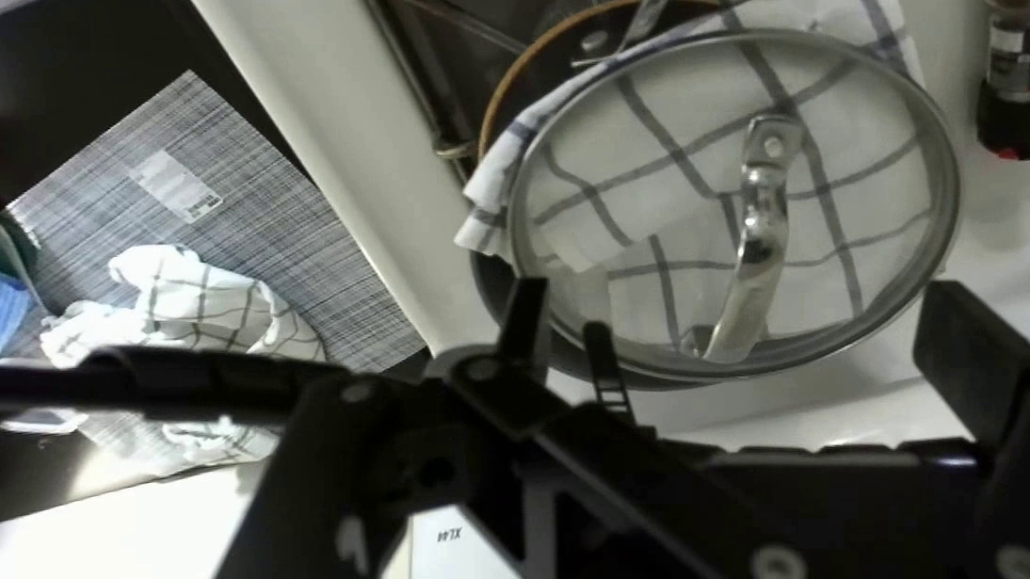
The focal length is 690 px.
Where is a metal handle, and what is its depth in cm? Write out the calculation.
Pixel: (776, 133)
Opposite edges: (732, 361), (781, 117)
Span in pixels = sqrt((781 - 732)^2 + (361 - 117)^2) = 249 px
Real span ≈ 8.7 cm
Depth = focal length * real span / span in pixels = 690 * 8.7 / 249 = 24.1 cm
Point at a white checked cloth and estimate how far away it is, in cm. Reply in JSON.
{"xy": [634, 199], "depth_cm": 25.4}
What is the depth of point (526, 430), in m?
0.095
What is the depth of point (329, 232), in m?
0.621
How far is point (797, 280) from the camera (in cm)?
27.2
